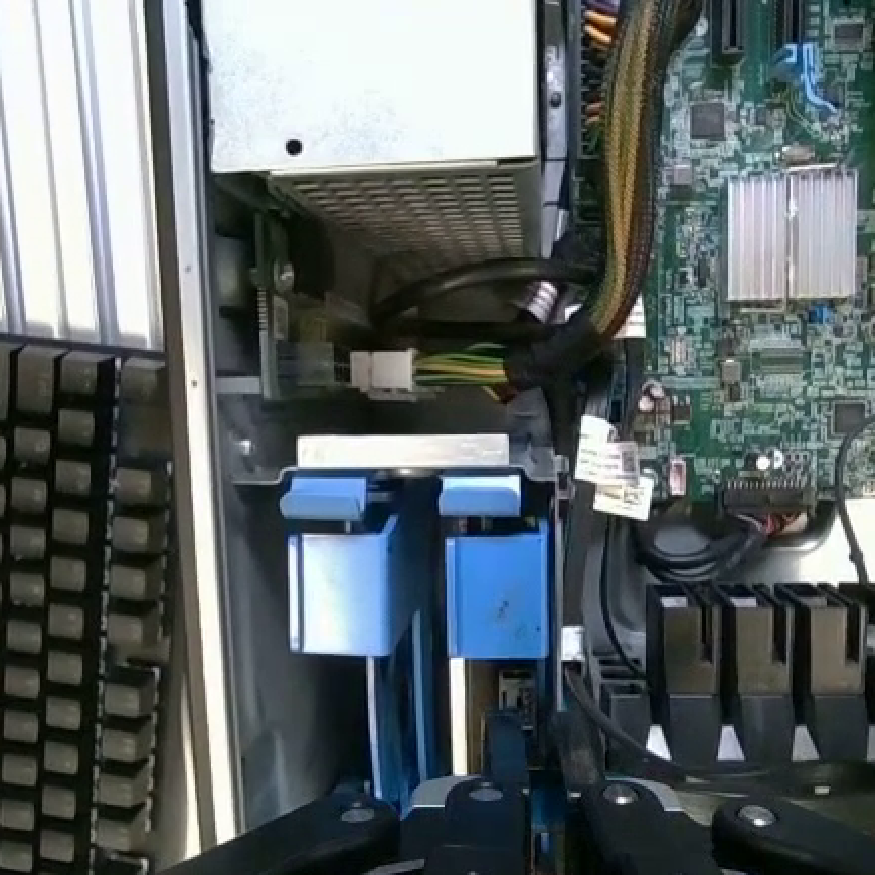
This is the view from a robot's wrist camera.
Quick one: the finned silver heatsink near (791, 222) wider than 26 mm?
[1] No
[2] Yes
[2]
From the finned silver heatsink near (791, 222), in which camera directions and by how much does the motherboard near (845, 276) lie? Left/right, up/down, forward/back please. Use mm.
right by 19 mm, down by 19 mm, back by 1 mm
